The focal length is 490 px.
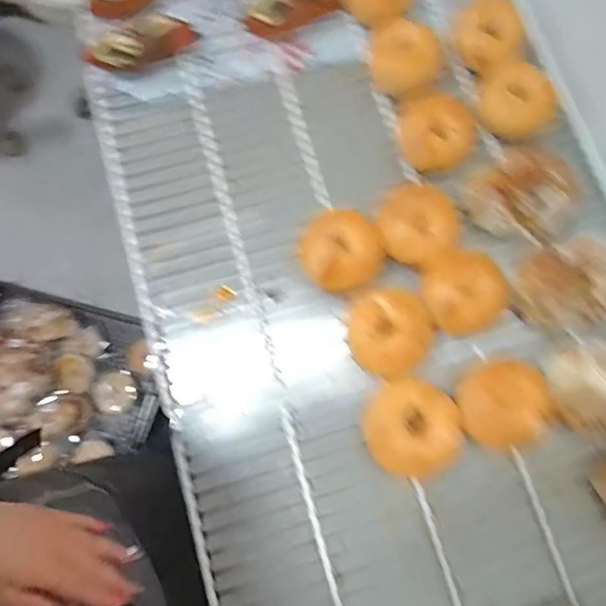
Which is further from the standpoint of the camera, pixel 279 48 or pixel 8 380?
pixel 8 380

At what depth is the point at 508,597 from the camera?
1.661 feet

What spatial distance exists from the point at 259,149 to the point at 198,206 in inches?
4.30

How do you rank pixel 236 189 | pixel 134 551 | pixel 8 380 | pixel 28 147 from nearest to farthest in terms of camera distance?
1. pixel 134 551
2. pixel 236 189
3. pixel 8 380
4. pixel 28 147

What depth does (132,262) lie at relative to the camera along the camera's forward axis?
58.9cm

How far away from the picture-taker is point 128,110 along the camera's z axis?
0.633 metres

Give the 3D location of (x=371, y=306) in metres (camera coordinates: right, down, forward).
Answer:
(0.077, 0.003, 0.538)

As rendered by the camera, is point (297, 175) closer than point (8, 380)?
Yes

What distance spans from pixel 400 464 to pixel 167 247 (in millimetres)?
366

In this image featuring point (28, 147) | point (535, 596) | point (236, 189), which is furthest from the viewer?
point (28, 147)

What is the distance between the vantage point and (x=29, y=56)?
5.043 feet

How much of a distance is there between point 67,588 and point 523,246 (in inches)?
22.36

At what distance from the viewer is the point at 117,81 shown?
0.642m

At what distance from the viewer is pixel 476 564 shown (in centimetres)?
52.1

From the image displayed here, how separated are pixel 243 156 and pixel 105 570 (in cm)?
46.7

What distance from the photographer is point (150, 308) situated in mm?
580

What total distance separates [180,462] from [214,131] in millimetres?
406

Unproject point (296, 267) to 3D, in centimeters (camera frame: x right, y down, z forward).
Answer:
(-0.8, -4.3, 59.2)

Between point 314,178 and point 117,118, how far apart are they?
26.5 centimetres

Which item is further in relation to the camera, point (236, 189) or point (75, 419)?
point (75, 419)

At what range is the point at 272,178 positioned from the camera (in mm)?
618

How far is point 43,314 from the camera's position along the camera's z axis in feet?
4.032

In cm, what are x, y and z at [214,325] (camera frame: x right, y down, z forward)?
(-10.5, 2.6, 58.5)
